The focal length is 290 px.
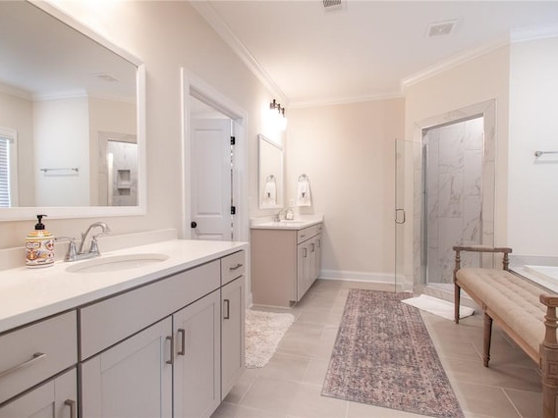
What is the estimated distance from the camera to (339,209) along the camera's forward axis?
14.0 feet

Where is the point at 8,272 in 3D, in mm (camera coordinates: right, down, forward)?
(-958, 225, 1048)

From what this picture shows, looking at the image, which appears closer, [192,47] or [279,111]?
[192,47]

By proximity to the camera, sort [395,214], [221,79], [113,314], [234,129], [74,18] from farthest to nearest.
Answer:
[395,214] → [234,129] → [221,79] → [74,18] → [113,314]

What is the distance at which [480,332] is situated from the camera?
98.5 inches

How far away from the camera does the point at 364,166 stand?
13.5 ft

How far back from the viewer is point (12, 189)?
110 cm

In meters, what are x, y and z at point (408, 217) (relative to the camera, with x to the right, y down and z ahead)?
(1.67, 0.11, 3.68)

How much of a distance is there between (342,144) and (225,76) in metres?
2.14

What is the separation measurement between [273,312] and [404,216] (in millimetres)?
2049

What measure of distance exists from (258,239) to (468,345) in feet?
6.83

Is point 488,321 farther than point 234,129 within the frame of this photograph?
No

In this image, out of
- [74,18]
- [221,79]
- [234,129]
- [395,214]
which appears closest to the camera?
[74,18]

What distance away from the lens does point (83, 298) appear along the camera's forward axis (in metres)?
0.80

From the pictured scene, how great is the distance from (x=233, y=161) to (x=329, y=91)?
6.08ft

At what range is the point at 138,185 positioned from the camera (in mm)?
1666

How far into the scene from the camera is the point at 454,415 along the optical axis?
5.01ft

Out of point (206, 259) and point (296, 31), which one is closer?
point (206, 259)

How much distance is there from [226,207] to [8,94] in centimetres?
208

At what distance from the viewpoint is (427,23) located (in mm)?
2459

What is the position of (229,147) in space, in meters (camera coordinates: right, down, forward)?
(-0.53, -0.66, 3.10)

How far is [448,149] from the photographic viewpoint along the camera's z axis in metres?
3.95

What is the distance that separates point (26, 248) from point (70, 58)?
0.85 m
